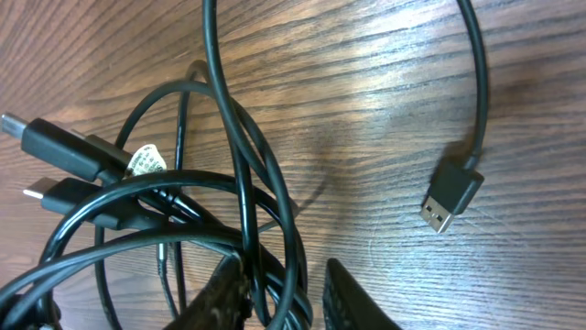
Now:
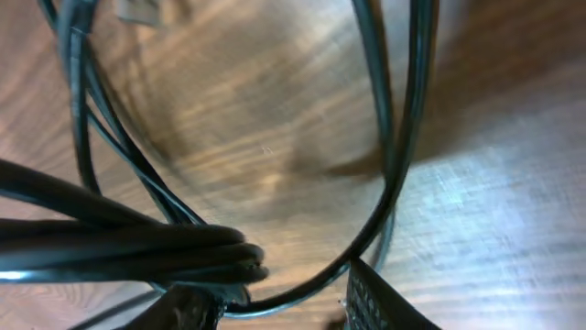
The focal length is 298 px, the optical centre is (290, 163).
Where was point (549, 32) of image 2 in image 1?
[559, 200]
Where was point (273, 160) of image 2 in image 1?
[333, 218]
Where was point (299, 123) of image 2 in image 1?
[367, 199]
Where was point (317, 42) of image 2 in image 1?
[402, 153]
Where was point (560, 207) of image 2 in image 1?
[543, 313]
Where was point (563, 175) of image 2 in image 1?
[549, 291]
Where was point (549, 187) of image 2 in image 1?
[538, 297]
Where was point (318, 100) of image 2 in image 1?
[388, 189]
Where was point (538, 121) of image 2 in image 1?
[540, 251]
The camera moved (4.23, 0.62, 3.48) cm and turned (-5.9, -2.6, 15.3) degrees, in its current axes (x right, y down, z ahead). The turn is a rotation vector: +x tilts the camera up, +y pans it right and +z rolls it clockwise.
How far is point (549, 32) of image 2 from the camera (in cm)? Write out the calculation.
Same point in image 1: (559, 200)
Lens distortion: small
Corrected for the turn = (559, 200) rotated by (5.9, 2.6, -15.3) degrees = (582, 93)
Parallax in y = 93 - 32 = 61 px
Pixels from centre = 93 - 163 = -70 px
Depth = (focal length * move down - pixels from centre * move ahead) / parallax = (298 * 0.62 - (-70) * 3.48) / 61 = (184.76 - (-243.6)) / 61 = 428.36 / 61 = 7.0 cm
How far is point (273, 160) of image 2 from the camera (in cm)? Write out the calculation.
Same point in image 1: (333, 218)
Lens distortion: small
Corrected for the turn = (333, 218) rotated by (5.9, 2.6, -15.3) degrees = (355, 172)
Parallax in x = 355 - 273 = 82 px
Pixels from centre = 355 - 290 = 65 px
Depth = (focal length * move right - pixels from centre * move ahead) / parallax = (298 * 4.23 - 65 * 3.48) / 82 = (1260.54 - 226.2) / 82 = 1034.34 / 82 = 12.6 cm
